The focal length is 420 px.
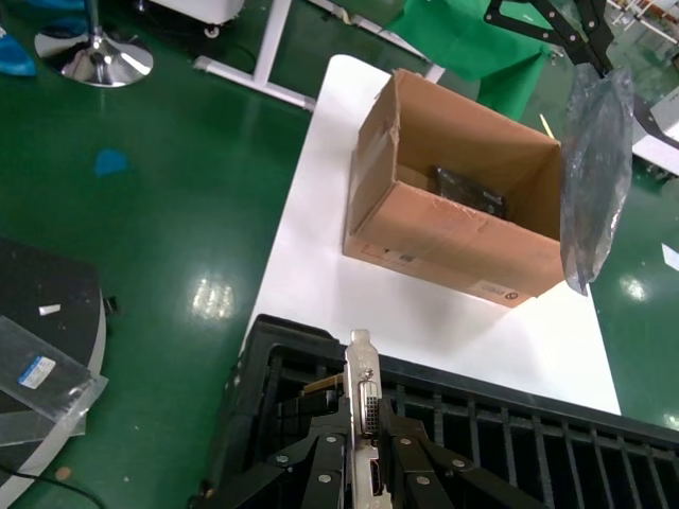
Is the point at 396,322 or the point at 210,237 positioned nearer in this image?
the point at 396,322

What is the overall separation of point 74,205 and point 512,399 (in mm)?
1304

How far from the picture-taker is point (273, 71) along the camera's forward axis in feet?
6.313

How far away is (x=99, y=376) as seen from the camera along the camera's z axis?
0.818 metres

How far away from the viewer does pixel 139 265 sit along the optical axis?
1214 millimetres

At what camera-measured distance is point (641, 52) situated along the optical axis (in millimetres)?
4579

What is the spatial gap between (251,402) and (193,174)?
129.3 centimetres

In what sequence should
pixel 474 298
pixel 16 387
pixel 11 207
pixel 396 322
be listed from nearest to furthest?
pixel 396 322
pixel 474 298
pixel 16 387
pixel 11 207

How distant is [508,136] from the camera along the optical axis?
0.689m

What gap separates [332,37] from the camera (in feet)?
7.497

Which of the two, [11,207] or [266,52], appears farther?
[266,52]

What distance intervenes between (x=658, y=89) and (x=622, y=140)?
5077 millimetres

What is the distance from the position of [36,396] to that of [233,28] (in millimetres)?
1835

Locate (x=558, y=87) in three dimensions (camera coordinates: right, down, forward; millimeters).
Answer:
(1698, -1331, 3225)

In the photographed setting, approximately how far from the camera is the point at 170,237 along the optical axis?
1298 millimetres

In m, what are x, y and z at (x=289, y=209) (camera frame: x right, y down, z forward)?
(-0.078, -0.071, 0.618)

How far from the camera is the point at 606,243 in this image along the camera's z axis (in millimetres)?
330

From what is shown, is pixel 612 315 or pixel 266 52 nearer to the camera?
pixel 266 52

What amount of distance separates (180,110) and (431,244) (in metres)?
1.367

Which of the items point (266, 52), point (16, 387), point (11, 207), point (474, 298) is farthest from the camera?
point (266, 52)

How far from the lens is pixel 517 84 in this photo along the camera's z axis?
1.474 m

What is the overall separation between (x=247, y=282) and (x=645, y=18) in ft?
20.391

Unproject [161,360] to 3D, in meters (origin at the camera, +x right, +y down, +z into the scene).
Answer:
(-0.481, 0.275, 1.106)
